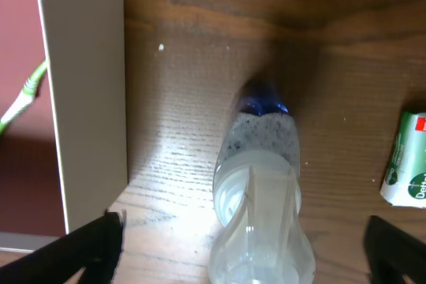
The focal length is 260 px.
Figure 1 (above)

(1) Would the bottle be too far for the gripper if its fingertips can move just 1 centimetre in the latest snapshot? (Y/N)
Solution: Y
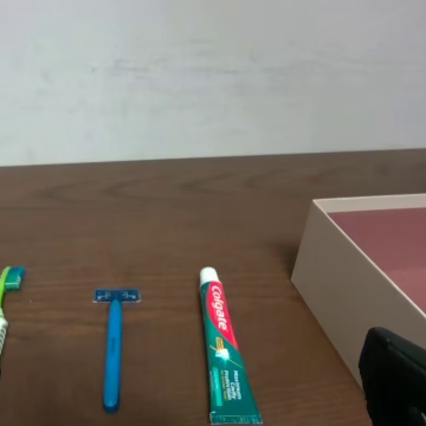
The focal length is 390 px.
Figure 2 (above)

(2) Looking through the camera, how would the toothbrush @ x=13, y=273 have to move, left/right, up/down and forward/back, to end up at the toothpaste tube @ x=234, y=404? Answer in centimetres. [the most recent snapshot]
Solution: right 19.2 centimetres / down 7.1 centimetres / back 10.7 centimetres
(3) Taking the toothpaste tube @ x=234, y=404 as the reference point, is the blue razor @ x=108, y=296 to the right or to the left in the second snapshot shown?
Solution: left
